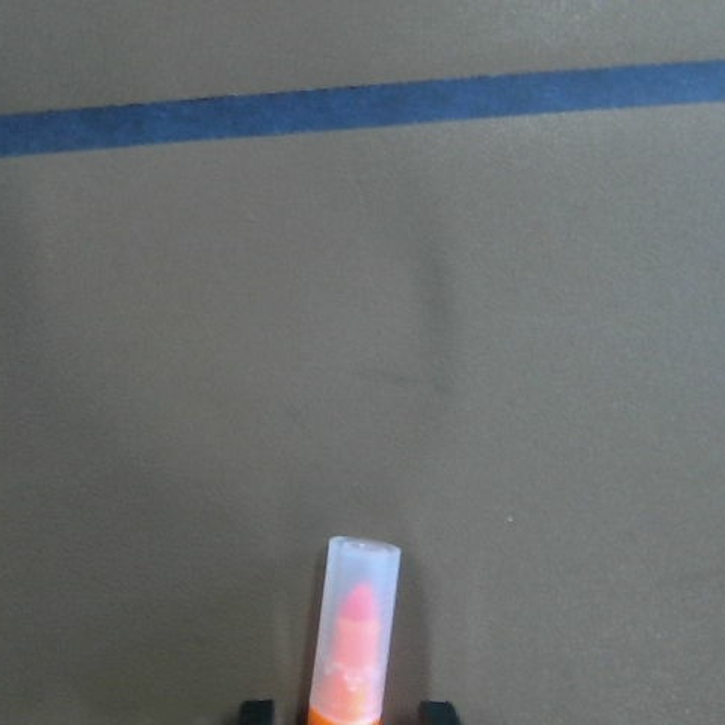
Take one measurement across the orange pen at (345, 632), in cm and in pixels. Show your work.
True span ≈ 1.5 cm
Endpoints: (319, 629), (388, 638)
Apparent span = √((388 - 319)² + (638 - 629)²) = 70 px
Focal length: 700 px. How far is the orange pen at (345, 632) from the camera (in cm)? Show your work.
Depth = focal length × true span / apparent span = 700 × 1.5 / 70 = 15.0 cm
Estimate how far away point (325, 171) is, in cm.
16.5
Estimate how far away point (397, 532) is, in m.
0.16
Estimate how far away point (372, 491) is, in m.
0.16
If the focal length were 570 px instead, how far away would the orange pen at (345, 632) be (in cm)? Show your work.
Depth = focal length × true span / apparent span = 570 × 1.5 / 70 = 12.2 cm
